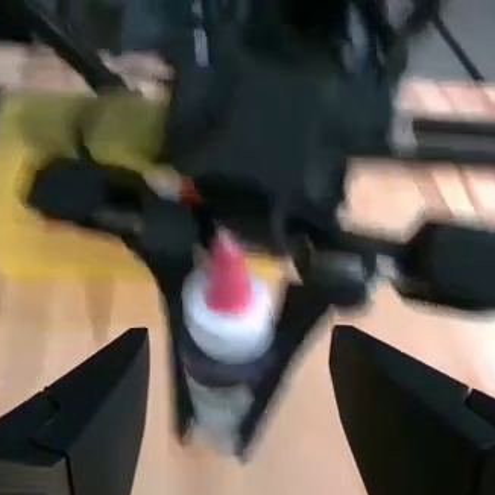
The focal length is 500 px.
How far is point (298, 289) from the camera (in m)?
0.169
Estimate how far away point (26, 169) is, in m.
0.495
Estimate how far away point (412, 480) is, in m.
0.074
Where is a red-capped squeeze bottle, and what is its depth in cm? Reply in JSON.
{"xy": [228, 308], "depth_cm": 14.7}
